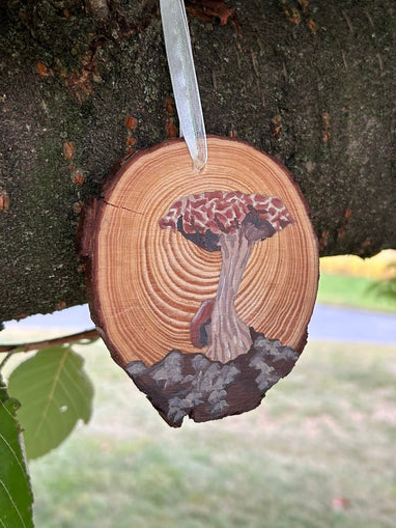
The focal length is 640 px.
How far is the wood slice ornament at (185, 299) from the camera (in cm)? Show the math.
Edge pixels: (176, 139), (176, 427)
Actual size: about 10.5 cm
Size in the image = 427 - 139 = 288 px
Depth = focal length * actual size / size in the image = 640 * 10.5 / 288 = 23.3 cm
